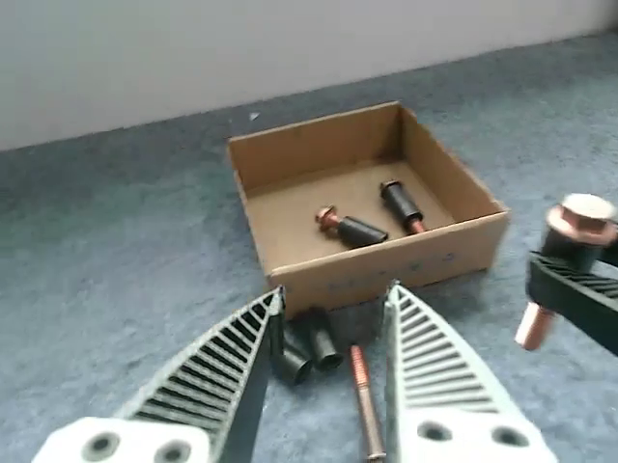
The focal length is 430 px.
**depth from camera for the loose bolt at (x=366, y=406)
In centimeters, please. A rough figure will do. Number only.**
23

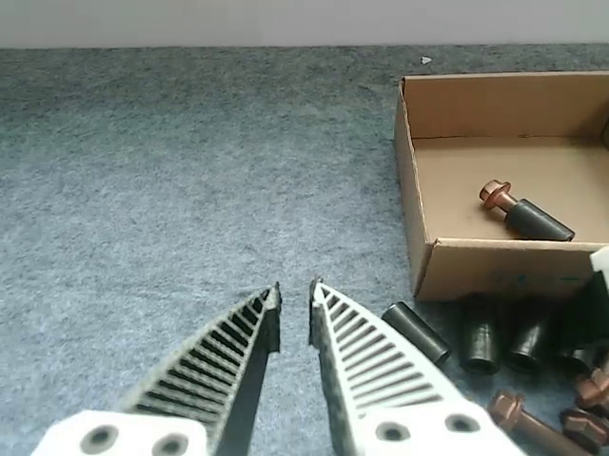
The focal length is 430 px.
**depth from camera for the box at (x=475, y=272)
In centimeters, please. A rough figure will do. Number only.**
21

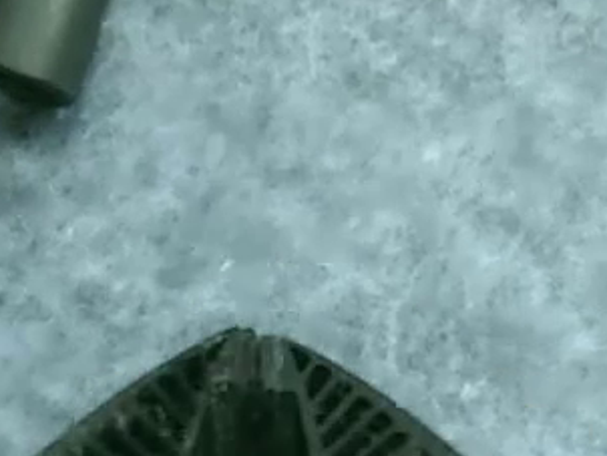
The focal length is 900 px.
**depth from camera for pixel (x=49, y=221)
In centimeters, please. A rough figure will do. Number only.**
14

